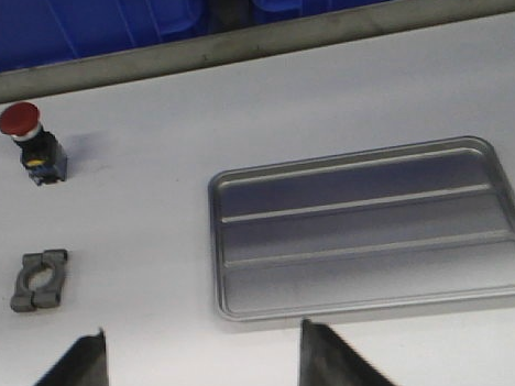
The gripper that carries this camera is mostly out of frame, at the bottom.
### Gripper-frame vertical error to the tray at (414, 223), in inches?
Down 3.1 in.

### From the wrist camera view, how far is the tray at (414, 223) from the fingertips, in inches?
13.8 in.

